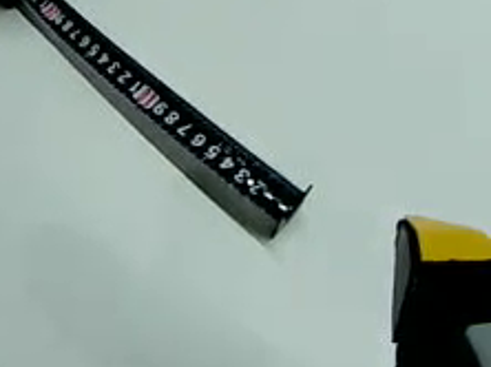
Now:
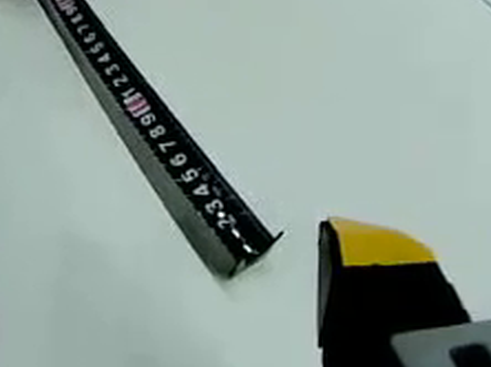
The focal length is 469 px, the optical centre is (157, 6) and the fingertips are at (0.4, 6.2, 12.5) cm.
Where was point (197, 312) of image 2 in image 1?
[234, 278]
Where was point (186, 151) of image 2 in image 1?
[204, 130]
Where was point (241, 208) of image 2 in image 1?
[268, 172]
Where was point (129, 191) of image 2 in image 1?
[152, 176]
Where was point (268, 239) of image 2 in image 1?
[299, 195]
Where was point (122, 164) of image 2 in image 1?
[142, 153]
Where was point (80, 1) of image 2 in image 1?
[66, 8]
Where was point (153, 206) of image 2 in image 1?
[181, 186]
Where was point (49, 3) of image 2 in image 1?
[36, 15]
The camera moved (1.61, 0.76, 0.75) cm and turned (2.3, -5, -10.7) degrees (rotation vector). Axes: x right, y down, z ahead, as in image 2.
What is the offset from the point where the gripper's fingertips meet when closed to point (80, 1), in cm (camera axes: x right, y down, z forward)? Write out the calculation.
In image 1: (66, 8)
Lens distortion: small
With the camera's turn undone = (66, 8) rotated by (-2.3, 5, 10.7) degrees = (107, 14)
Shift in x = 107 - 80 = 27 px
Pixels from centre = 107 - 157 = -50 px
Depth = (focal length * move right - pixels from centre * move ahead) / shift = (469 * 1.61 - (-50) * 0.75) / 27 = (755.09 - (-37.5)) / 27 = 792.59 / 27 = 29.4 cm
Right of the camera = (x - centre x) * depth / focal length = (80 - 157) * 29.4 / 469 = -4.8 cm
Down from the camera = (y - centre y) * depth / focal length = (1 - 6) * 29.4 / 469 = -0.3 cm
Offset = (right, down, depth) - fingertips = (-4.8, -0.3, 29.4) - (0.4, 6.2, 12.5) = (-5.2, -6.5, 16.9) cm
Is that point where the fingertips would close? no
